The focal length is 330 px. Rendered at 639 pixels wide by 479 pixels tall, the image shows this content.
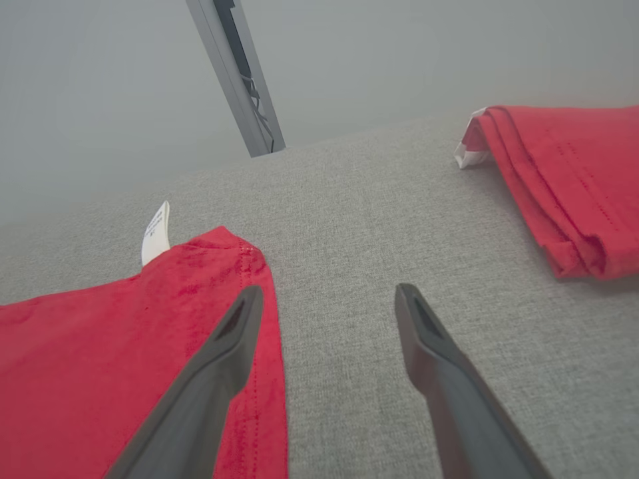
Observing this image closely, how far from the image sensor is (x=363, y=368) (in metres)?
0.132

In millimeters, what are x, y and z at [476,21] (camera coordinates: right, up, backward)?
(242, 337, -520)

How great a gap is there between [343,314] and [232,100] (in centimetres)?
53.1

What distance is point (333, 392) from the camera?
0.127 m

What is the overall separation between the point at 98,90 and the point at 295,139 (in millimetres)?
329

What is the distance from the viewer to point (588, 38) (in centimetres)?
53.2

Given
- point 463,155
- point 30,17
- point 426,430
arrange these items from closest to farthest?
1. point 426,430
2. point 463,155
3. point 30,17

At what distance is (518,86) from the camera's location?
1.892 ft

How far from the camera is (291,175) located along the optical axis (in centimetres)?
28.3

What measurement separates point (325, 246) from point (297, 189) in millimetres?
79

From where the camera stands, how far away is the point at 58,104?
0.553 meters

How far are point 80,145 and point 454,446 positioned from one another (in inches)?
28.69

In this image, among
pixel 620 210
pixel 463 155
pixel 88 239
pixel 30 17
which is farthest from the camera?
pixel 30 17

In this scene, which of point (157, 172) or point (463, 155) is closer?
point (463, 155)

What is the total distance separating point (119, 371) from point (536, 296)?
0.645ft

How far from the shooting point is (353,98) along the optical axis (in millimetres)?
587

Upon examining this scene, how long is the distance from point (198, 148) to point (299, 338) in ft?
1.817

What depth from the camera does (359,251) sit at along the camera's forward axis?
0.607 feet

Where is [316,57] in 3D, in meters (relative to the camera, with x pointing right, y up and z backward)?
(-0.005, 0.292, -0.549)

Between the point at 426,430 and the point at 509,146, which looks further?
the point at 509,146

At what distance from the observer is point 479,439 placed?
5.8 cm

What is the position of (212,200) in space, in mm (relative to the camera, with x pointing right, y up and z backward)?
(-89, 32, -277)

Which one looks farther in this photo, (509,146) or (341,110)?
(341,110)
